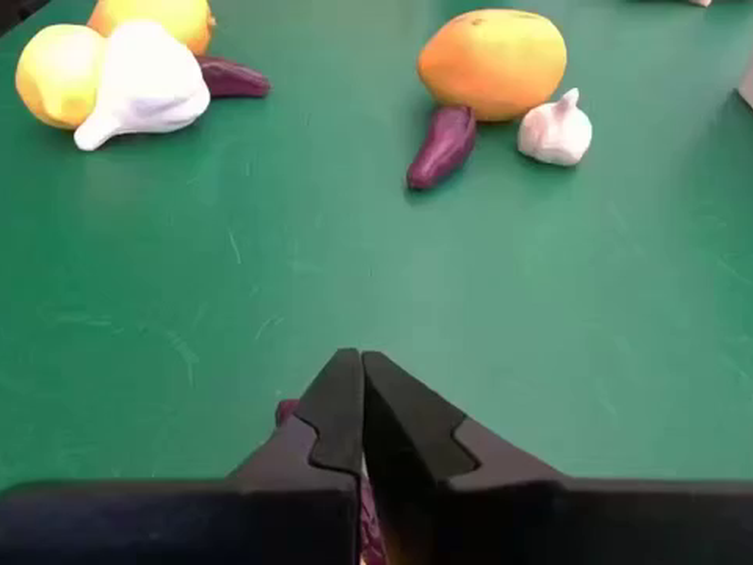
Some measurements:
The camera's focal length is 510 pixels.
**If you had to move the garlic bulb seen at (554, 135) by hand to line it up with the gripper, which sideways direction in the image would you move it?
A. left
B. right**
A. left

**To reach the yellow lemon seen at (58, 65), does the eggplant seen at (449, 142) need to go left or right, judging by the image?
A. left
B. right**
A. left

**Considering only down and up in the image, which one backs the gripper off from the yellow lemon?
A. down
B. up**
A. down

